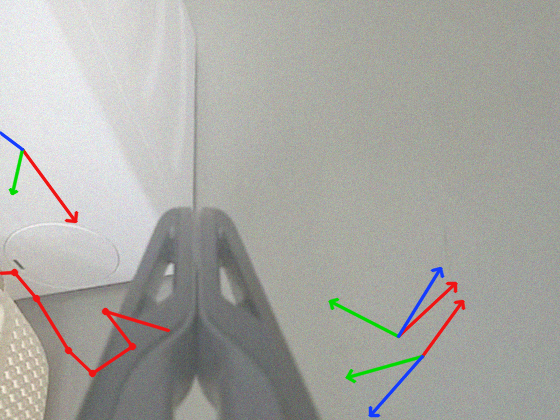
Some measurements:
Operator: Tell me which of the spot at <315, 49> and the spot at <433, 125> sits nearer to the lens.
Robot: It's the spot at <433, 125>.
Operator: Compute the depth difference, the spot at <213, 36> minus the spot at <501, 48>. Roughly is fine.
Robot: The spot at <213, 36> sits 15 cm further back.
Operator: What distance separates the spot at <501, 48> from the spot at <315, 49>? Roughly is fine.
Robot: It's about 21 cm.
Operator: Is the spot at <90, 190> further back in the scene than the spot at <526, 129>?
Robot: Nope.
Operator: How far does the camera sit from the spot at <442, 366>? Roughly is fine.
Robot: 46 cm.
